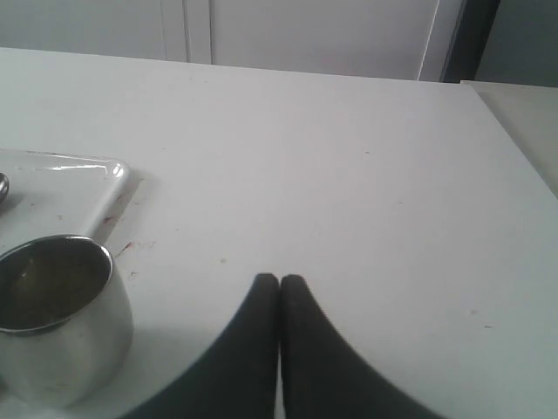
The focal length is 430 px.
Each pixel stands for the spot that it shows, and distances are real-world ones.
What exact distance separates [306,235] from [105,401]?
0.20 meters

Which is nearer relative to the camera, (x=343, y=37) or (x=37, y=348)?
(x=37, y=348)

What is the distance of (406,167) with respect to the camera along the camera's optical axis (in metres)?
0.49

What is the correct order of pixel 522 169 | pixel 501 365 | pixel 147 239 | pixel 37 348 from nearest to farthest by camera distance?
1. pixel 37 348
2. pixel 501 365
3. pixel 147 239
4. pixel 522 169

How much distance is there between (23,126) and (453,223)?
0.50 meters

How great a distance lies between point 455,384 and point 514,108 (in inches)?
20.40

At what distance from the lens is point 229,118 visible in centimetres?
57.3

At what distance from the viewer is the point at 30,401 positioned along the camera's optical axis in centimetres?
24.5

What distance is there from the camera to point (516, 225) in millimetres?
418

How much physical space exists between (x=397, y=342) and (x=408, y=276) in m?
0.07

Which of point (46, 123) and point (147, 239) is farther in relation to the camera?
point (46, 123)

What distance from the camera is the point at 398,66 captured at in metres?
0.87

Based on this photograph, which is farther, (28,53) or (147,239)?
(28,53)

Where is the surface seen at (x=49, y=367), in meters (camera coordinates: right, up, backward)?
(-0.120, -0.094, -0.229)

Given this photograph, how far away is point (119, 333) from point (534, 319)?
0.30 metres

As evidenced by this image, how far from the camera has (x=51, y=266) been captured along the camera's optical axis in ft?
0.89

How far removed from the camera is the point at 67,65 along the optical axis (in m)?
0.70

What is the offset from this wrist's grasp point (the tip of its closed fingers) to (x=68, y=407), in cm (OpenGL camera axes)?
(-11.9, -9.3, -12.8)

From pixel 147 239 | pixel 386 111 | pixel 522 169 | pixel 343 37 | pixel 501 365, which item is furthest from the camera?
pixel 343 37

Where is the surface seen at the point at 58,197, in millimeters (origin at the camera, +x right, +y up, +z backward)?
(-208, -9, -411)

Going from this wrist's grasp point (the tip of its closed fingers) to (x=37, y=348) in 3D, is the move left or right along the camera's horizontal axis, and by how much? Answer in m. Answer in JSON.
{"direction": "left", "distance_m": 0.122}

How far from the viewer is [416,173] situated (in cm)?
48.4

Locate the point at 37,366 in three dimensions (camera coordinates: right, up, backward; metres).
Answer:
(-0.126, -0.093, -0.226)

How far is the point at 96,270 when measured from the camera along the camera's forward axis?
0.893ft

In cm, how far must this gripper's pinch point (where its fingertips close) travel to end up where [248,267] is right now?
23.1

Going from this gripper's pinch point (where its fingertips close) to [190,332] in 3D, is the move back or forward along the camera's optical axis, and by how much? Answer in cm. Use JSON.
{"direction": "forward", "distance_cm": 17.5}

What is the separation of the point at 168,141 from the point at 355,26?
0.49 metres
